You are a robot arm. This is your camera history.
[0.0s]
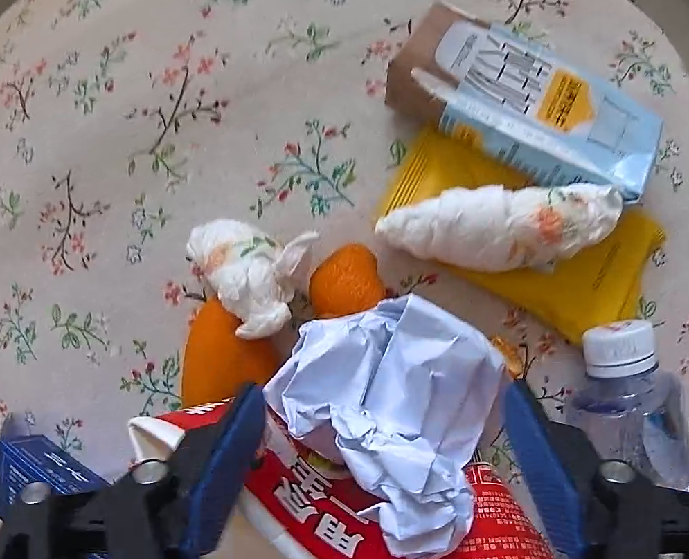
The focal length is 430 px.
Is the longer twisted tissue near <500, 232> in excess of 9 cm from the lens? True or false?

True

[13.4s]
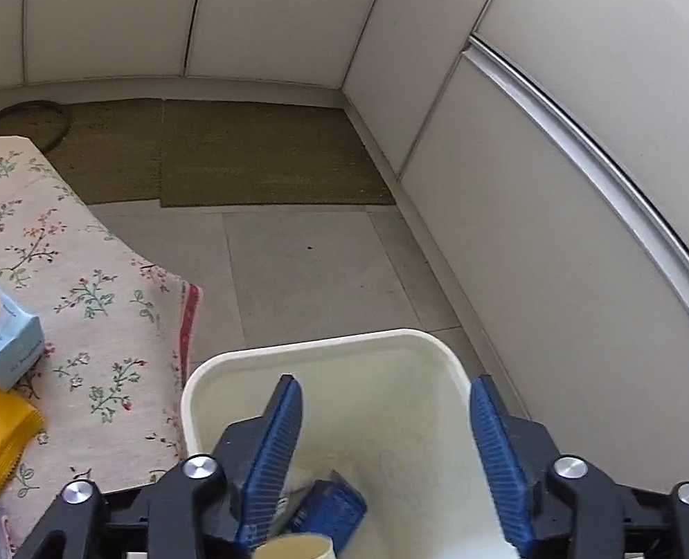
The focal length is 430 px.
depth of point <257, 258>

Approx. 71.1 cm

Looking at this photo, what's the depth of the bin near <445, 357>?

Approx. 34.8 cm

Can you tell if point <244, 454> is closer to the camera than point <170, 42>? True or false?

True

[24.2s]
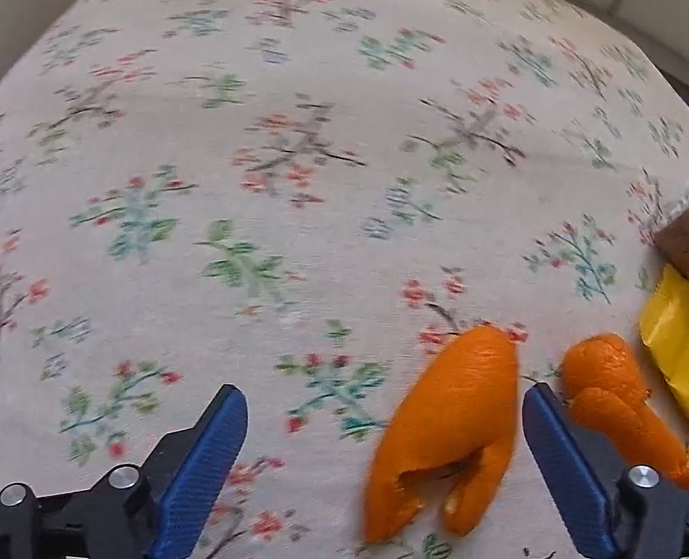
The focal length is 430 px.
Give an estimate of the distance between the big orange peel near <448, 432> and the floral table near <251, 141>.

Approx. 14.4 cm

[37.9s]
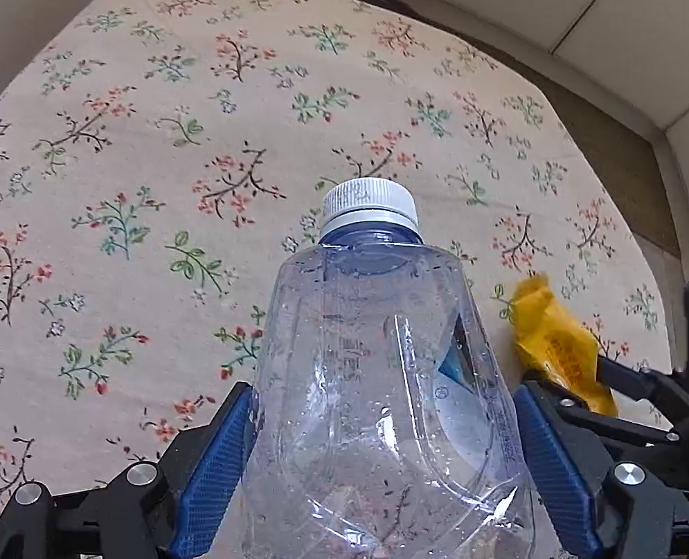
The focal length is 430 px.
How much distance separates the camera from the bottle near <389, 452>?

Approx. 7.9 cm

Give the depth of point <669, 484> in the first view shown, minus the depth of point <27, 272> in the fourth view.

-5.3 cm

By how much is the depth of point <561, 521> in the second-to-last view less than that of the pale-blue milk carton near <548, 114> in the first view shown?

2.2 cm

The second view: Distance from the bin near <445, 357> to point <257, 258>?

Approx. 44.2 cm

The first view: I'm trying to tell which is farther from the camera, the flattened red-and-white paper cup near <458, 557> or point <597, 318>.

Point <597, 318>

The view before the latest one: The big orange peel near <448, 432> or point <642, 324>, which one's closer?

The big orange peel near <448, 432>

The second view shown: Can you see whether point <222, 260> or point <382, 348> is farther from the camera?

Point <222, 260>

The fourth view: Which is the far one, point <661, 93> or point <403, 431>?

Point <661, 93>

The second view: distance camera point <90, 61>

Approx. 74.2 cm

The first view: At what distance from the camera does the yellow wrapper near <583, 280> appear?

Approx. 16.7 cm

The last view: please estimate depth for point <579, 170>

Approx. 34.9 cm

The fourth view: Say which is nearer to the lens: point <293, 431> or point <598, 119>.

Point <293, 431>

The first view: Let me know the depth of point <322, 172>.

Approx. 19.1 cm

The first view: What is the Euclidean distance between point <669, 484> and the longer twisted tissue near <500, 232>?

Approx. 15.4 cm

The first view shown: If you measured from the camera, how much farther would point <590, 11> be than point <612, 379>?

Approx. 4.6 cm

